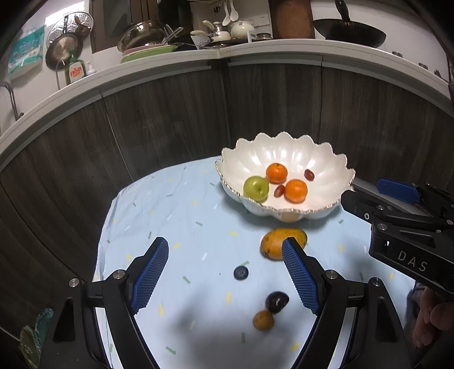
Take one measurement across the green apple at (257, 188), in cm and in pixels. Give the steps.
True size ~ 4.9 cm
Endpoints: (243, 184), (268, 192)
Size in the image = sqrt((268 - 243)**2 + (192 - 184)**2) = 26 px
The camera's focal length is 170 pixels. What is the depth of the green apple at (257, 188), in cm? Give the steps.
Distance from the camera = focal length * true size / size in the image = 170 * 4.9 / 26 = 32.0 cm
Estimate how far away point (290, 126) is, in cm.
51.1
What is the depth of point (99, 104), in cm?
32.8
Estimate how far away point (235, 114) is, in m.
0.647
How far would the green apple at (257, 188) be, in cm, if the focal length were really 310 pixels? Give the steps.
Distance from the camera = focal length * true size / size in the image = 310 * 4.9 / 26 = 58.4 cm
